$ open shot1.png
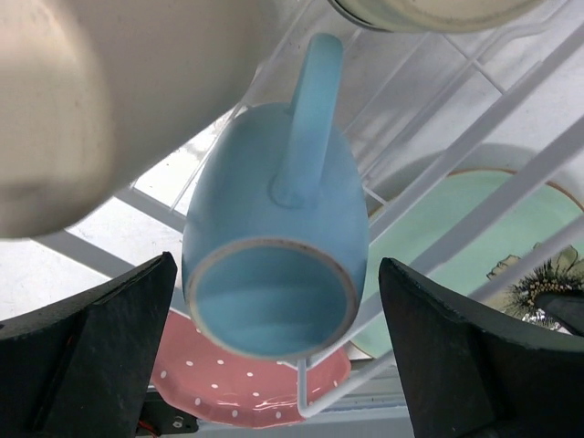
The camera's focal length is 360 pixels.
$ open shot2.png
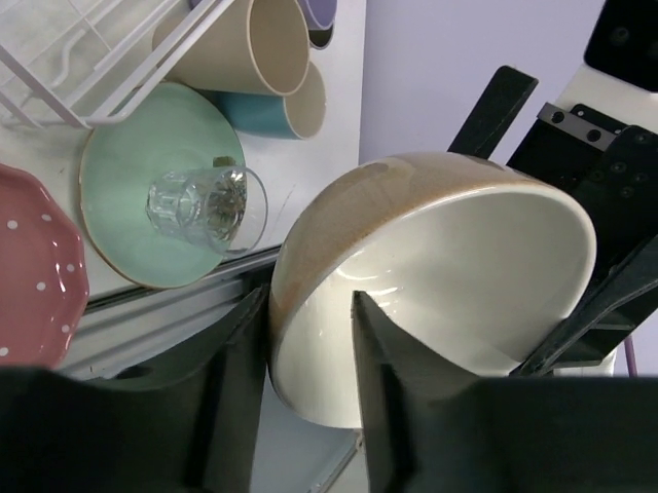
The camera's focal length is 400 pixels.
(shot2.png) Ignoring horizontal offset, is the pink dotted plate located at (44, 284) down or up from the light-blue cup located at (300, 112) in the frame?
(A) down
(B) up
A
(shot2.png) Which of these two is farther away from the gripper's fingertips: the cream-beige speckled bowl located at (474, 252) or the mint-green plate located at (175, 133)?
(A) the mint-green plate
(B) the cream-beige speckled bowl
A
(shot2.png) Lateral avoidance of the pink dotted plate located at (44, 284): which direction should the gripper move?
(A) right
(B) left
A
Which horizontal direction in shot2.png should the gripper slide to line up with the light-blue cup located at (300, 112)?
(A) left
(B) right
A
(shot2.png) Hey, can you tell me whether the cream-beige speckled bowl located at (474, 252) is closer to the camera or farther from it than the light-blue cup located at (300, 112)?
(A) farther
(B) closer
B
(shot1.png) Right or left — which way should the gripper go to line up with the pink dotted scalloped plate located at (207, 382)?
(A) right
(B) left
B
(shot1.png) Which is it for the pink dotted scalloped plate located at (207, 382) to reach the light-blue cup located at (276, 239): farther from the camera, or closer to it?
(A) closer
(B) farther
A
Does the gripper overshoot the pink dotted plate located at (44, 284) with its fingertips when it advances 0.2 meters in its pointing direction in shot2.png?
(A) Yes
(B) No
A
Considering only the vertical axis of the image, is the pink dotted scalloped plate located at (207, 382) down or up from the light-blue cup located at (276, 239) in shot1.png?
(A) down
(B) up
A
